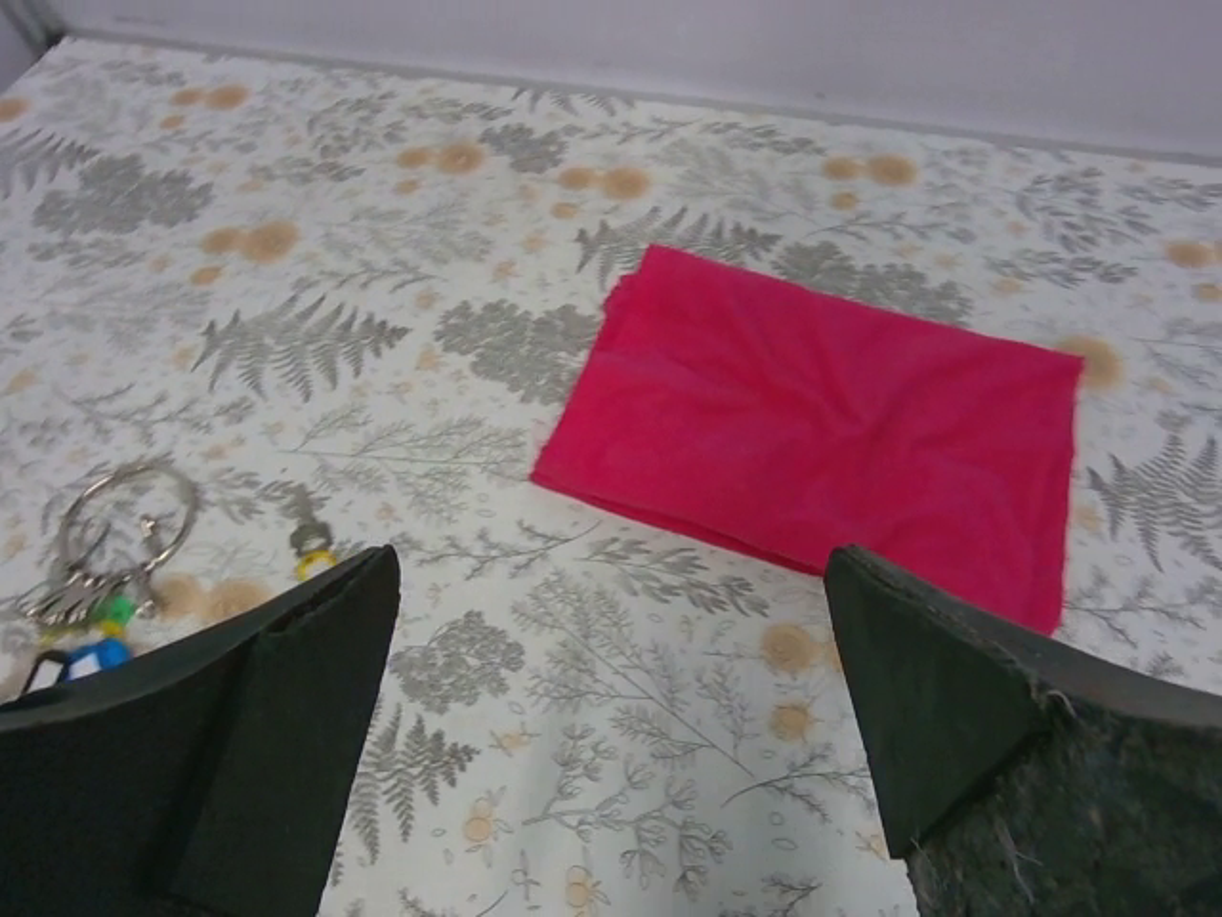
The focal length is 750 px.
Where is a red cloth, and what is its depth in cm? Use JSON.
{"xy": [757, 415], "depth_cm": 45.8}
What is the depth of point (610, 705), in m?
0.396
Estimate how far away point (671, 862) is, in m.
0.357
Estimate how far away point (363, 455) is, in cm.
48.5
